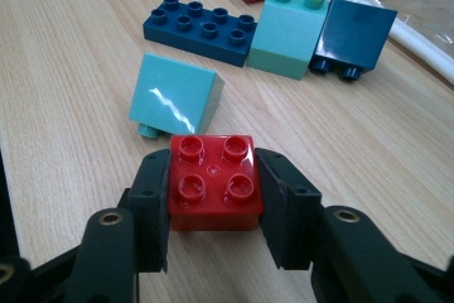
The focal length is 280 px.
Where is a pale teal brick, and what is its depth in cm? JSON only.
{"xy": [175, 97], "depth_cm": 11.2}
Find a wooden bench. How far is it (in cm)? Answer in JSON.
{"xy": [68, 119], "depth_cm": 13.4}
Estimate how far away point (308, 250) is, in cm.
7.0
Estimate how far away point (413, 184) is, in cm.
11.8
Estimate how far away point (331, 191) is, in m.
0.116
